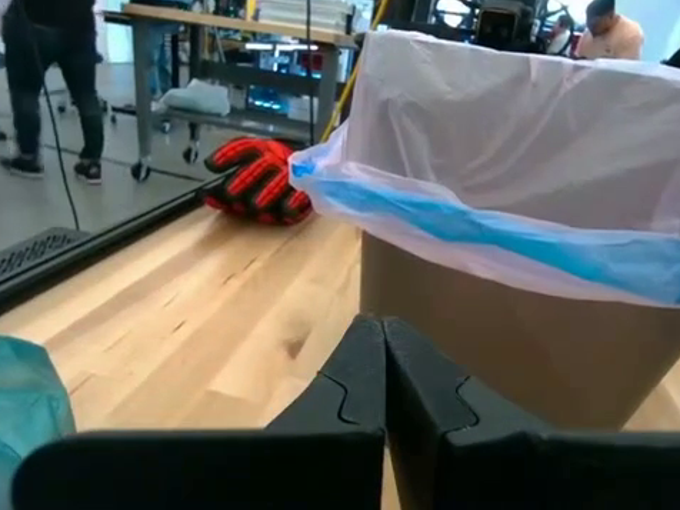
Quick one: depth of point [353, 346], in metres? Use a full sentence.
Point [353, 346] has a depth from the camera of 0.087 metres.
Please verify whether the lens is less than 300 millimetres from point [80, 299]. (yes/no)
No
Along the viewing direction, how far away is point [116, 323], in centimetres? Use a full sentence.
Along the camera's viewing axis, point [116, 323] is 37.5 centimetres out.
